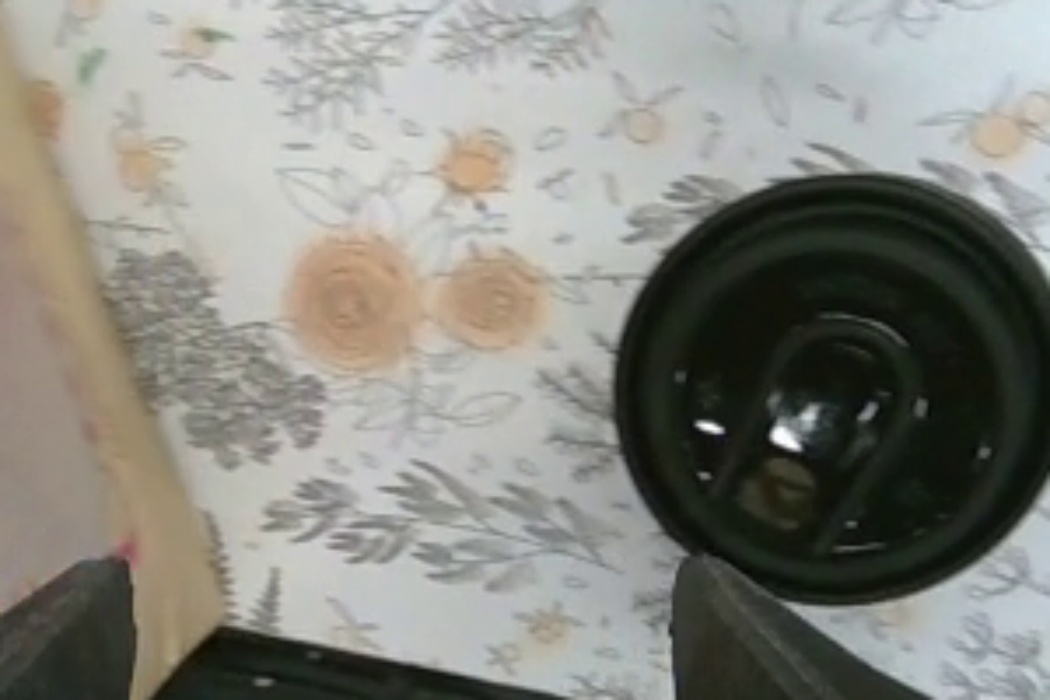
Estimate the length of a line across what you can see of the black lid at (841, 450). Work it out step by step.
Actual size ≈ 8.4 cm
Endpoints: (841, 176), (841, 600)
Size in the image = 600 - 176 = 424 px
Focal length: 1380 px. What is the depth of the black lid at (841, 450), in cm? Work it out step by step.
Depth = focal length × actual size / size in the image = 1380 × 8.4 / 424 = 27.3 cm
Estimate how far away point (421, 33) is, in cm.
38.3
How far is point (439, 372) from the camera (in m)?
0.40
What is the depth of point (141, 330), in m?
0.43
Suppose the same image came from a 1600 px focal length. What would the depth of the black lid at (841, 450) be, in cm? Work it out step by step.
Depth = focal length × actual size / size in the image = 1600 × 8.4 / 424 = 31.7 cm
